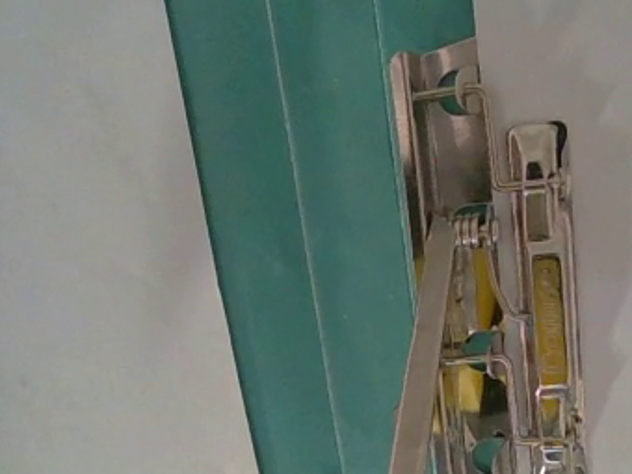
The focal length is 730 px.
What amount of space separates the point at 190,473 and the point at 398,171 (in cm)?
8.2

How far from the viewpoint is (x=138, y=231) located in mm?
155

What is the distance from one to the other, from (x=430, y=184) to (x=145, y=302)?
0.066m

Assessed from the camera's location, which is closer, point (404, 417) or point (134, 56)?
point (404, 417)

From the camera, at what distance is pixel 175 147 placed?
15.0cm

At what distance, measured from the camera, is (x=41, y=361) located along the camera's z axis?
16.7 centimetres

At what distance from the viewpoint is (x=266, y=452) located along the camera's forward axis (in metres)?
0.155

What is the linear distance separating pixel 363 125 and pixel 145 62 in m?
0.045

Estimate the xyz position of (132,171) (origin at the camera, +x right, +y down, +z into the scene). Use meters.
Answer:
(-0.036, -0.013, 0.153)

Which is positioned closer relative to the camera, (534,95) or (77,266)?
(534,95)

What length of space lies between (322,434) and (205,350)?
0.030 meters

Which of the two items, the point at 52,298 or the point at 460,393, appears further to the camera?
the point at 52,298

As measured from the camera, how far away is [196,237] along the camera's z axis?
152 mm

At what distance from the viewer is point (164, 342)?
158 mm

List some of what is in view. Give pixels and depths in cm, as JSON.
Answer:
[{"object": "metal clip", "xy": [532, 307], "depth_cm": 12.7}]

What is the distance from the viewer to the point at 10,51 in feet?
0.513

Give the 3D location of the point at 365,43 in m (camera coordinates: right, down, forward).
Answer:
(0.009, -0.034, 0.132)

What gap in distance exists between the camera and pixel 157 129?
151 millimetres
